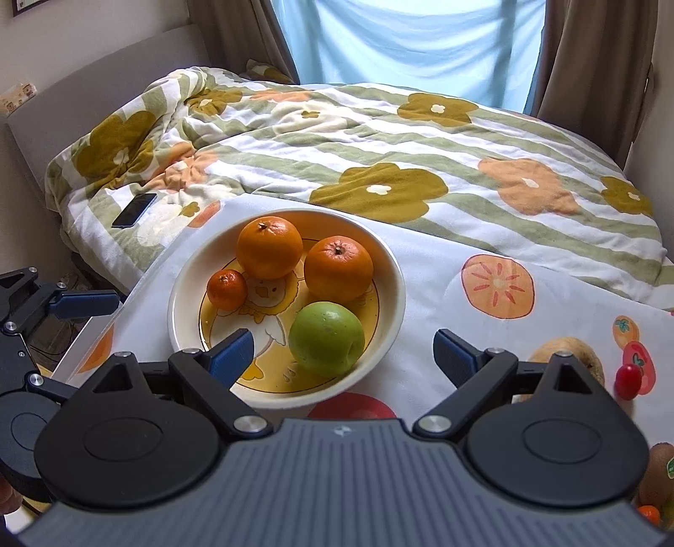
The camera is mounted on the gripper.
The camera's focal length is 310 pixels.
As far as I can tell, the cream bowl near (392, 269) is 0.26 m from the camera.
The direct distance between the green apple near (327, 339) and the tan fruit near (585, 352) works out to 0.19 m.
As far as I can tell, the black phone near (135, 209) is 0.69 m from the camera.
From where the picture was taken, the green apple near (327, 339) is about 0.20 m away.
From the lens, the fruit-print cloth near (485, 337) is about 0.25 m away.
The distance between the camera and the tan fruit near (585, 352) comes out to 0.17 m.
